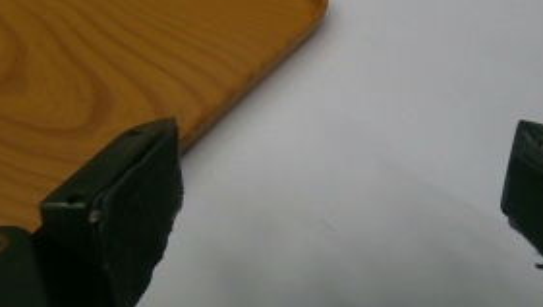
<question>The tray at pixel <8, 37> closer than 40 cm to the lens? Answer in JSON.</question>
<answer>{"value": true}</answer>
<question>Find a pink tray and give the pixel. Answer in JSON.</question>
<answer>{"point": null}</answer>
